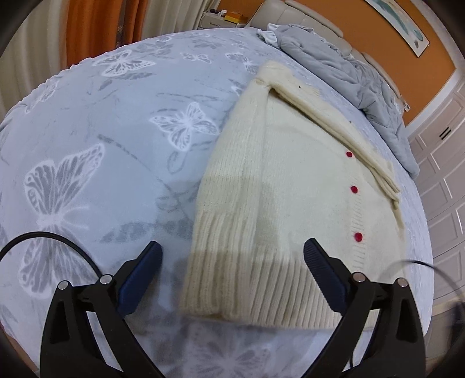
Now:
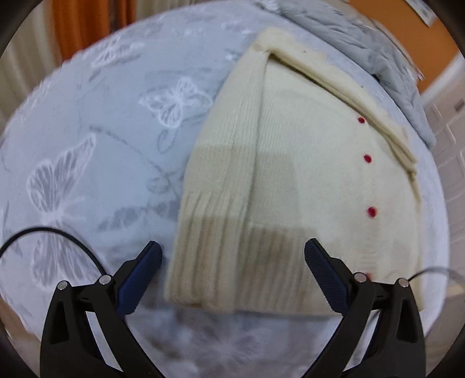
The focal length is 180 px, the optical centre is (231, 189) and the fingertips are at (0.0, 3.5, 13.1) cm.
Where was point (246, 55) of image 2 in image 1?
[249, 88]
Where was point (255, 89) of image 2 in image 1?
[259, 122]
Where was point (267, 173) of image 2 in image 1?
[268, 200]
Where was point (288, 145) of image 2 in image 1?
[286, 176]
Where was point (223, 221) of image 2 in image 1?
[239, 240]
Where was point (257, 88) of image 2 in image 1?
[261, 122]
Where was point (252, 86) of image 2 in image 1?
[257, 120]
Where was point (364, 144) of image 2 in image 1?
[351, 176]
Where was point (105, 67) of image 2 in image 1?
[116, 79]
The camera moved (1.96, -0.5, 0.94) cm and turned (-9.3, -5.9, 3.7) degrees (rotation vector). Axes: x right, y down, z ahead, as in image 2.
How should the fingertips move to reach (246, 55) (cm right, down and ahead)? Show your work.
Same point in image 1: (249, 88)
Lens distortion: too large to triangulate
Estimated depth ~ 20.8 cm
Right of the camera ~ 2.2 cm
Down from the camera ~ -19.5 cm
From the fingertips = (right, down, depth) - fingertips = (2.2, -19.5, 20.8) - (0.0, 3.5, 13.1) = (2.2, -23.0, 7.7) cm
Would the fingertips close on that exact spot? no
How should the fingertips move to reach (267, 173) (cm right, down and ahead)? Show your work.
Same point in image 1: (268, 200)
Lens distortion: small
Corrected for the turn = (268, 200) rotated by (9.3, 5.9, -3.7) degrees = (288, 167)
Shift in x = 288 - 267 = 21 px
Pixels from centre = 288 - 231 = 57 px
Depth = (focal length * move right - pixels from centre * move ahead) / shift = (180 * 1.96 - 57 * 0.94) / 21 = (352.8 - 53.58) / 21 = 299.22 / 21 = 14.2 cm
Right of the camera = (x - centre x) * depth / focal length = (267 - 231) * 14.2 / 180 = 2.8 cm
Down from the camera = (y - centre y) * depth / focal length = (173 - 189) * 14.2 / 180 = -1.3 cm
From the fingertips = (right, down, depth) - fingertips = (2.8, -1.3, 14.2) - (0.0, 3.5, 13.1) = (2.8, -4.8, 1.1) cm
Would the fingertips close on that exact spot? no
